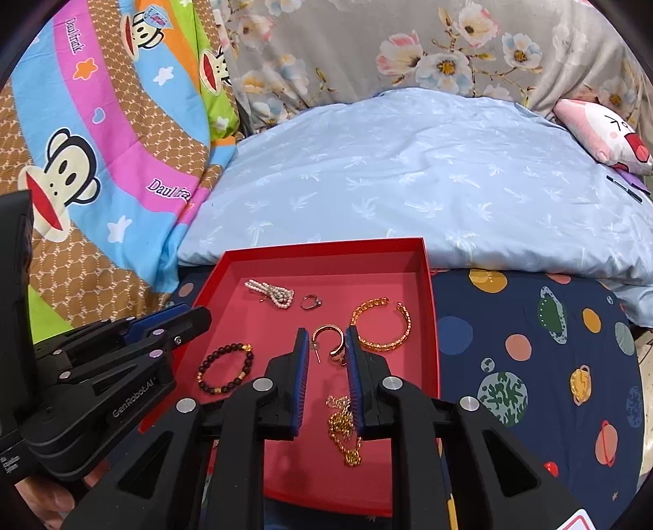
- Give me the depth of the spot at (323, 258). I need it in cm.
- 28.2 centimeters
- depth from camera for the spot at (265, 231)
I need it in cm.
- 33.4 centimeters
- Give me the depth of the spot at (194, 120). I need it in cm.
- 51.0 centimeters
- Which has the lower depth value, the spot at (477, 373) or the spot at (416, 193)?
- the spot at (477, 373)
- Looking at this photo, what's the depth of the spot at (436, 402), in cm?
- 7.0 centimeters
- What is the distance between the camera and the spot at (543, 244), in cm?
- 21.6 centimeters
